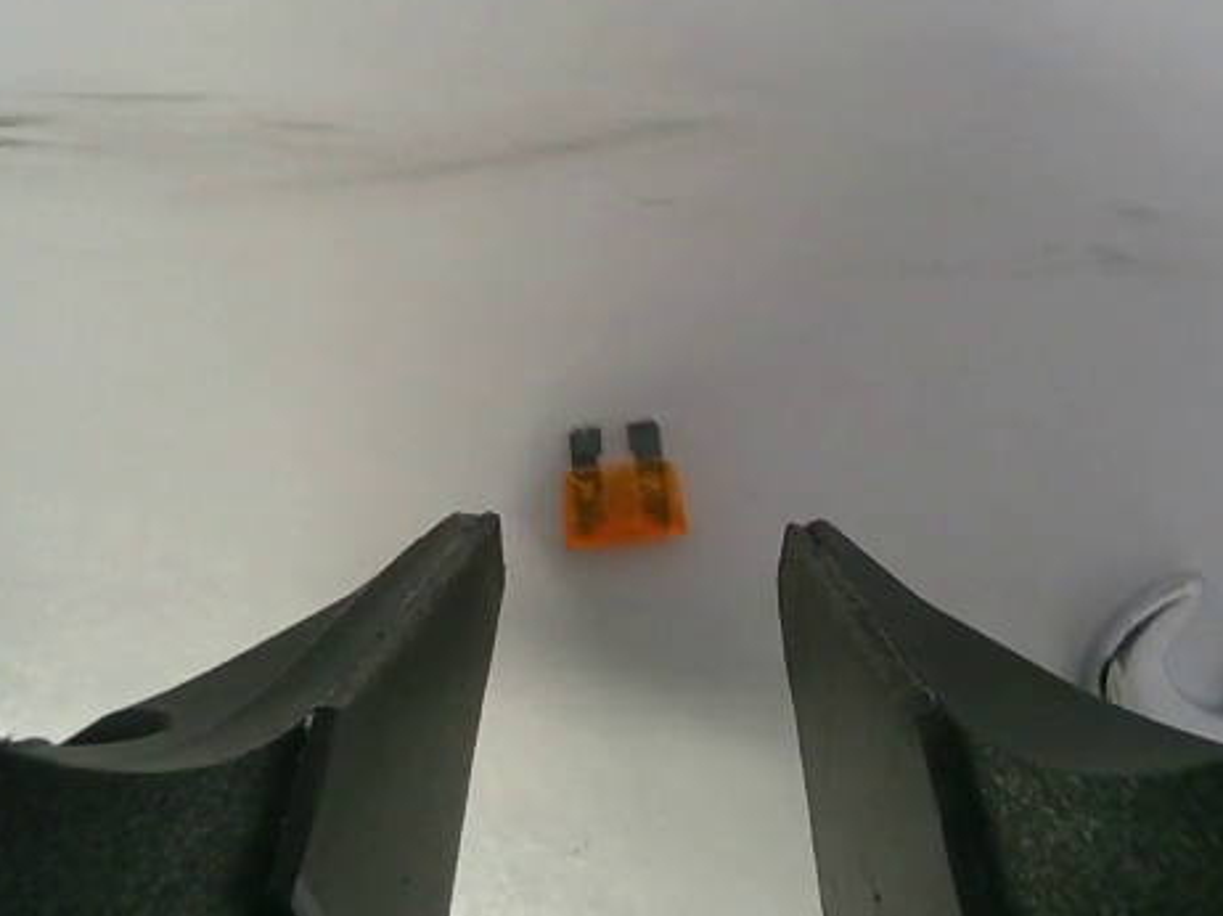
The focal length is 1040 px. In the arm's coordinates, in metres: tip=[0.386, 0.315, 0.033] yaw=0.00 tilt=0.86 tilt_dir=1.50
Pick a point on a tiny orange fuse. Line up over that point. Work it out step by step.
Tiny orange fuse: pixel (626, 501)
Spot straight below the gripper: (616, 529)
Offset right in the picture ≈ 0.002 m
Offset up in the picture ≈ 0.004 m
Picture right, in the arm's axes = (cos(yaw), sin(yaw)) = (cos(0.00), sin(0.00)) = (1.000, 0.000)
Picture up, in the arm's axes = (-sin(yaw), cos(yaw)) = (0.000, 1.000)
Move = offset right × picture right + offset up × picture up = 0.002 × (1.000, 0.000) + 0.004 × (0.000, 1.000) = (0.002, 0.004) m
Target = tip + move = (0.386, 0.315) + (0.002, 0.004) = (0.388, 0.319) m
Length of the move = √(0.002² + 0.004²) = 0.004 m
Lined up already (within 0.02 m)? 0.004 < 0.02, so yes
